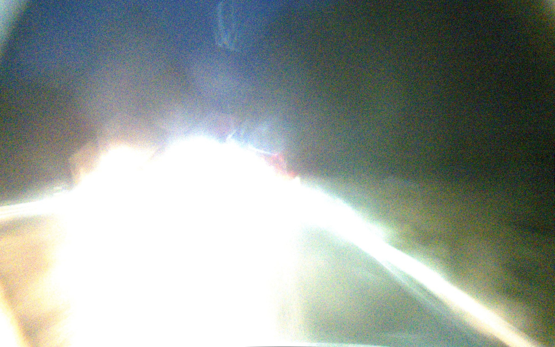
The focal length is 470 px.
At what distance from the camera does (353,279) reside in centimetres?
699

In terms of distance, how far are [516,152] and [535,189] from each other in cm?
135

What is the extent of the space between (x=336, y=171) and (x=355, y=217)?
1148 inches

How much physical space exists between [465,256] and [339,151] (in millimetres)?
34656

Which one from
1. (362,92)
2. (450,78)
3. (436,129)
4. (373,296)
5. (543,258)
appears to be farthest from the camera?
(362,92)

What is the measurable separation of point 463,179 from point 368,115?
43.3 ft

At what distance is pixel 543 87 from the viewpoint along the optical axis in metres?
17.4

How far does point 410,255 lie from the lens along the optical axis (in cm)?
832

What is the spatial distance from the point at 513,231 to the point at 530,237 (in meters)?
0.92

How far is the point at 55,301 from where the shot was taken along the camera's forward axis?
5.70 meters

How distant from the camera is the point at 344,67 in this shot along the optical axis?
28.5 m

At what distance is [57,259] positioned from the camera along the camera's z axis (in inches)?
329

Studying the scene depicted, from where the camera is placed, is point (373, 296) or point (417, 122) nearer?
point (373, 296)

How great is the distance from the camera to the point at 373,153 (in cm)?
3155

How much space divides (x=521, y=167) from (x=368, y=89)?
1553 cm

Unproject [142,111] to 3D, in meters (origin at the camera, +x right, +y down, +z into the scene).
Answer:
(-12.39, -5.01, 41.56)

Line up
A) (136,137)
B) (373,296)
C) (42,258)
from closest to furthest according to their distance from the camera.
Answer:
(373,296) → (42,258) → (136,137)

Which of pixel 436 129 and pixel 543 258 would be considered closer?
pixel 543 258

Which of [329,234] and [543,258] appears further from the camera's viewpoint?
[329,234]

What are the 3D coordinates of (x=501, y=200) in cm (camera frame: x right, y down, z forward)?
(692, 90, 1473)

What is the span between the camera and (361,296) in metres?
6.04

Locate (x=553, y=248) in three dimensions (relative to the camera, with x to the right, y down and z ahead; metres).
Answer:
(4.68, 1.28, 8.04)

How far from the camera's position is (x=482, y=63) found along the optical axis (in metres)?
17.0
